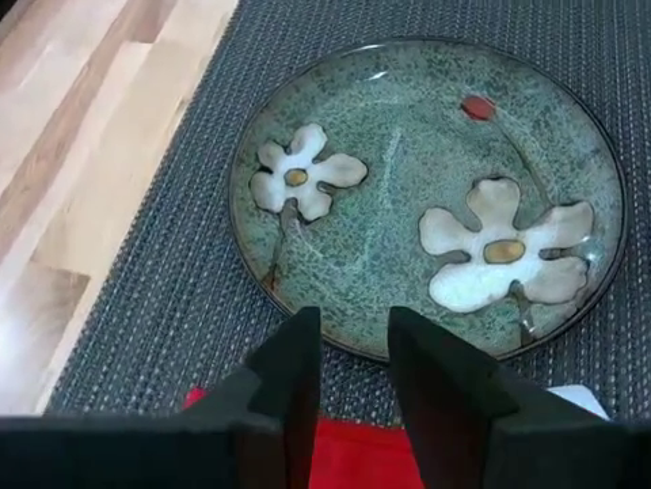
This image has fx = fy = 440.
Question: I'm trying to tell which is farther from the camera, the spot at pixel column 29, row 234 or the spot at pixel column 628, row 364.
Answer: The spot at pixel column 29, row 234.

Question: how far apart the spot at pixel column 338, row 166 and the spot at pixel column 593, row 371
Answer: ~153 mm.

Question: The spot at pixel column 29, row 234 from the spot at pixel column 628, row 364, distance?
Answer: ~331 mm.

